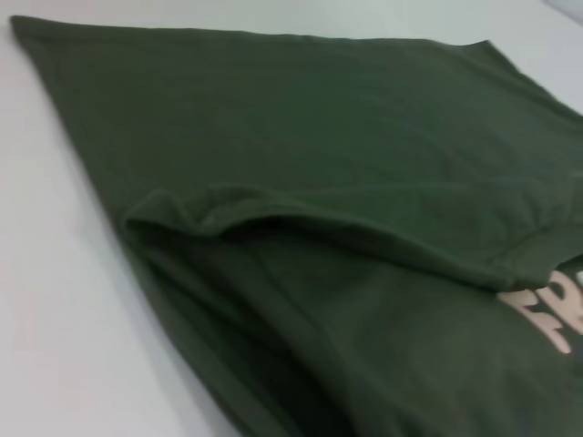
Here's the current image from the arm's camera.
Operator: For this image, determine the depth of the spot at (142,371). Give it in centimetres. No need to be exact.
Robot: ~22 centimetres
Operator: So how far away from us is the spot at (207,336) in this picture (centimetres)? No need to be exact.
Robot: ~24 centimetres
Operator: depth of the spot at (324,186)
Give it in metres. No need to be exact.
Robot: ~0.34 metres
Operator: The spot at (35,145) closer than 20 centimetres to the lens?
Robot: no
